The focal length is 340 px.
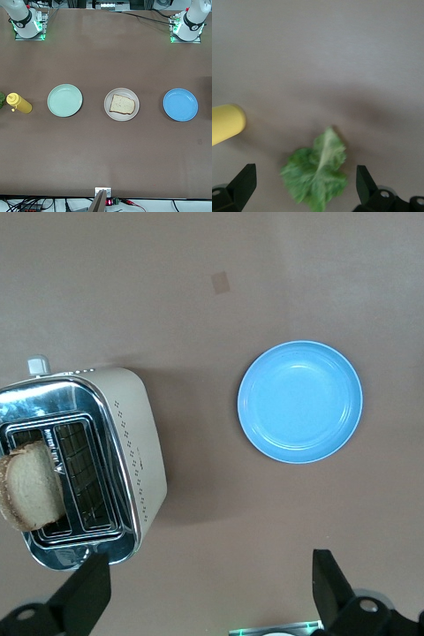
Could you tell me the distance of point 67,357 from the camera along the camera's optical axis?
57.9cm

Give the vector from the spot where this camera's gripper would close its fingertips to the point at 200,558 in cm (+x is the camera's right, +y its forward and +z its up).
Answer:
(-2.1, 47.8, -18.9)

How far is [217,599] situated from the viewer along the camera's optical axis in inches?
25.94

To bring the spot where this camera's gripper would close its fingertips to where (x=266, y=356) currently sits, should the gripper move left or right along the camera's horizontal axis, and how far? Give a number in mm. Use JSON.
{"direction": "right", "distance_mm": 85}

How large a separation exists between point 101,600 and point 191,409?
0.447 meters

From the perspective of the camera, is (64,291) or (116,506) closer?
(116,506)

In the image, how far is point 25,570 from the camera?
0.678 m

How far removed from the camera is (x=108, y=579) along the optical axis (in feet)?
0.501

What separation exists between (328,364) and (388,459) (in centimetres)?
19.9

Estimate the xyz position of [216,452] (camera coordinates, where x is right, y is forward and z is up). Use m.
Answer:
(0.008, 0.592, -0.050)

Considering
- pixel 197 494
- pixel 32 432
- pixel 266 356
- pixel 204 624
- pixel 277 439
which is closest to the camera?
pixel 32 432

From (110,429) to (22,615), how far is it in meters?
0.316

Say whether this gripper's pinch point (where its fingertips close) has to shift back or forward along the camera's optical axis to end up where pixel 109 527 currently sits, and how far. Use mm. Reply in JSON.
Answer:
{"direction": "forward", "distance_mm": 276}

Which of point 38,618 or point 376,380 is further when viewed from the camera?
point 376,380

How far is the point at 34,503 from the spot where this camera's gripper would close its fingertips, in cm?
32.5

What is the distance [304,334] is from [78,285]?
0.366 metres

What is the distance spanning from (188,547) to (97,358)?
37.4 centimetres

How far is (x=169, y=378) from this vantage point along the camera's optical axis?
1.873ft

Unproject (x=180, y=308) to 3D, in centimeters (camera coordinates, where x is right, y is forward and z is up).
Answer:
(-5.0, 54.5, 18.2)

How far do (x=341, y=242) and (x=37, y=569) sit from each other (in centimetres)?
78.6

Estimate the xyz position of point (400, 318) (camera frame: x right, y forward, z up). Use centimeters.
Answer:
(29.7, 51.8, 16.6)

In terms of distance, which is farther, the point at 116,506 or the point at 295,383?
the point at 295,383

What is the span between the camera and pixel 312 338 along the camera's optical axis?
0.537 m

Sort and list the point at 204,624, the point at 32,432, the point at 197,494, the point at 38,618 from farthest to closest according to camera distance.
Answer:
the point at 204,624
the point at 197,494
the point at 32,432
the point at 38,618

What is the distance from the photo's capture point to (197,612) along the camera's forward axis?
0.669 m

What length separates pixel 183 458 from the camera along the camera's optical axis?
59.9 cm

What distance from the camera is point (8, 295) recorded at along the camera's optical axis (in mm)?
565
